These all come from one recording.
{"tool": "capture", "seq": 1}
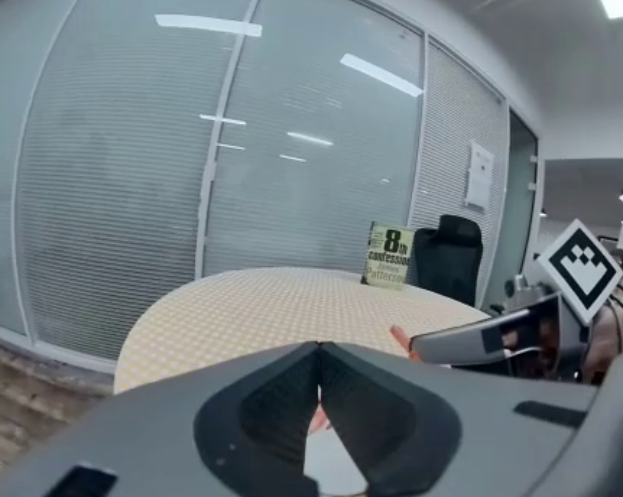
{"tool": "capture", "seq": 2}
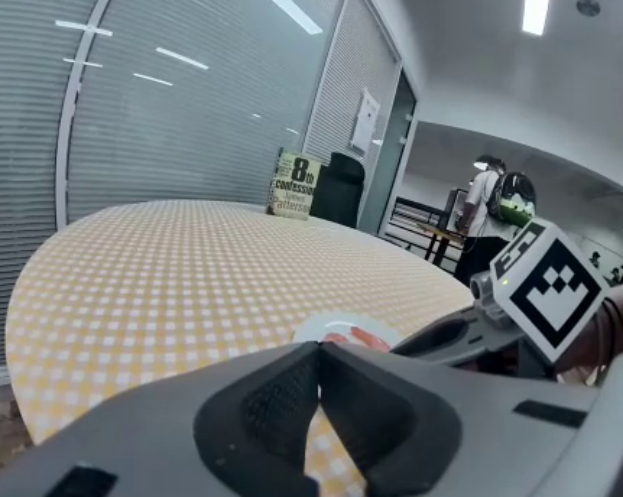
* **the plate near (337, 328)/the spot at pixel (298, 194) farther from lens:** spot at pixel (298, 194)
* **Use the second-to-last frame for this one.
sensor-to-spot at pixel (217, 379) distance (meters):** 0.08
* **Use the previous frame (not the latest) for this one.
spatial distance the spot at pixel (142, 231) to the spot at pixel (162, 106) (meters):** 0.56
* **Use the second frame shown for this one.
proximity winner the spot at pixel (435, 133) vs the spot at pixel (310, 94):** spot at pixel (310, 94)
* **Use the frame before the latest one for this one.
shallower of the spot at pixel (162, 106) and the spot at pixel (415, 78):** spot at pixel (162, 106)
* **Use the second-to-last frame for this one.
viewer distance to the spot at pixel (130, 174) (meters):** 0.75
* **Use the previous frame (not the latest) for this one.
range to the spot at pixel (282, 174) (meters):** 0.96
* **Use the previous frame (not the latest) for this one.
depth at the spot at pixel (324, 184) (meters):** 1.03
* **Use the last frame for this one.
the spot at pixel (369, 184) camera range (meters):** 2.12
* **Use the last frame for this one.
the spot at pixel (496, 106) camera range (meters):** 2.01
